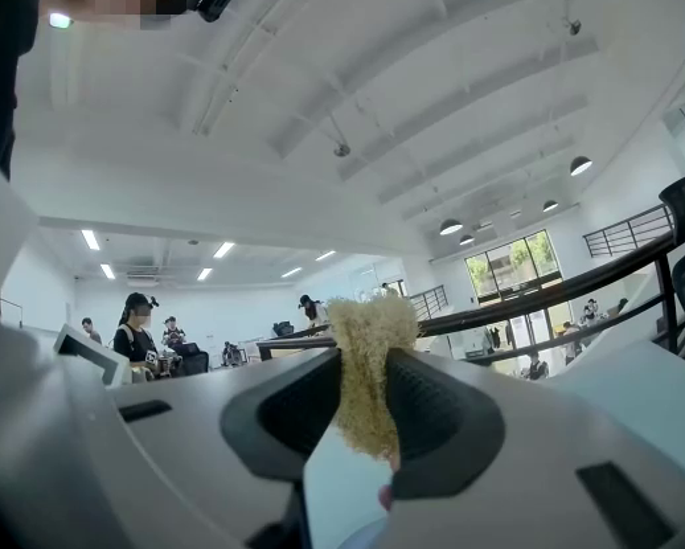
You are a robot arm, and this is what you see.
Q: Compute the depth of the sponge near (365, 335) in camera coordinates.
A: 0.3 feet.
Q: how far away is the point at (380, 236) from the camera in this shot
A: 15.1 feet.
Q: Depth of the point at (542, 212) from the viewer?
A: 13.5 feet.
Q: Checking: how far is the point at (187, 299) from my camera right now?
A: 15.6 feet.
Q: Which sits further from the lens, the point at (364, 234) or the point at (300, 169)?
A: The point at (364, 234).
